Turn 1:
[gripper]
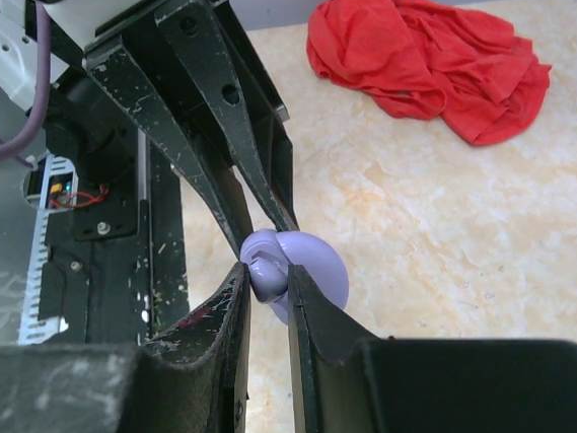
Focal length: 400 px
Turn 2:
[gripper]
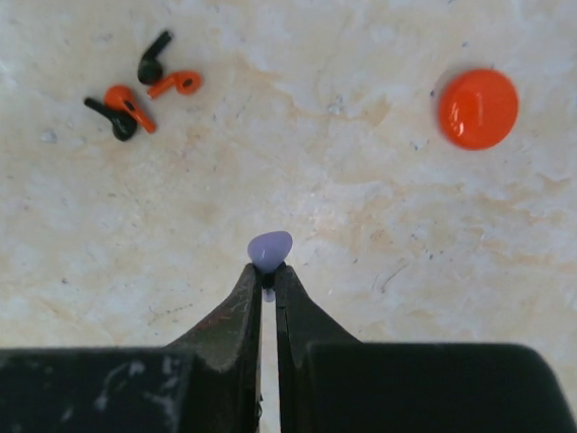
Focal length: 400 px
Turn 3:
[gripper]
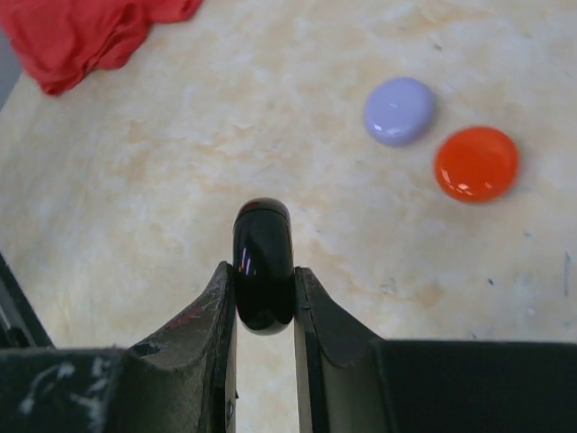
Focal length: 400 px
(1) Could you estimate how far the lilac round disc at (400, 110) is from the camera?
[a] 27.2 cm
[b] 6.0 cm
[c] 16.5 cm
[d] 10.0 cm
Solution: [a]
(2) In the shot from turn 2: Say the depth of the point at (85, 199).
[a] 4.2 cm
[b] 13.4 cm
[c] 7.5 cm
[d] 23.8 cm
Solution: [d]
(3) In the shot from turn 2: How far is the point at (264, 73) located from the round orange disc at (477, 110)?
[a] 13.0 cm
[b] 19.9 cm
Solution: [a]
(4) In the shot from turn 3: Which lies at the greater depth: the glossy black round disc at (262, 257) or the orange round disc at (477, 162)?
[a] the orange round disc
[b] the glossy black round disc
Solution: [a]
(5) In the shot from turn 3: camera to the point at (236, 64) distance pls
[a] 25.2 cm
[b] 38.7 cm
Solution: [b]
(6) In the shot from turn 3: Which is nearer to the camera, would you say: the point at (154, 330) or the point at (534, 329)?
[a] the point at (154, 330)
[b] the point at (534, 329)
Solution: [b]
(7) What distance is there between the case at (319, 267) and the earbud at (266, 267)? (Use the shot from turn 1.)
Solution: 2.3 cm
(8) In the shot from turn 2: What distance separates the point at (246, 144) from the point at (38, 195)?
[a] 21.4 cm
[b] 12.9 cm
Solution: [b]
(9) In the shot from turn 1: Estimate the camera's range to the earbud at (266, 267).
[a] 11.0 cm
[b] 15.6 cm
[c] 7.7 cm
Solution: [b]
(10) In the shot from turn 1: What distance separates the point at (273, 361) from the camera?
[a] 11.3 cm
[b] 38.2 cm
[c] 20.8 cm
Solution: [b]
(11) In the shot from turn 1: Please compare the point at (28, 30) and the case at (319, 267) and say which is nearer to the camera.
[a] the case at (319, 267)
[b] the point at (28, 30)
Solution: [a]
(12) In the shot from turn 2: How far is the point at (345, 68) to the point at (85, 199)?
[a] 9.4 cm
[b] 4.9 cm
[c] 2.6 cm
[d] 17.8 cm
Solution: [d]
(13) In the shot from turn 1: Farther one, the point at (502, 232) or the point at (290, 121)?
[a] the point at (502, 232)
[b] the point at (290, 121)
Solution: [b]
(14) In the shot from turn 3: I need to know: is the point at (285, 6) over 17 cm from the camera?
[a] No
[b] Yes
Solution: [b]
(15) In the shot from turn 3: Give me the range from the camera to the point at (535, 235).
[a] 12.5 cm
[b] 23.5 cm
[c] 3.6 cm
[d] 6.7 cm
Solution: [b]
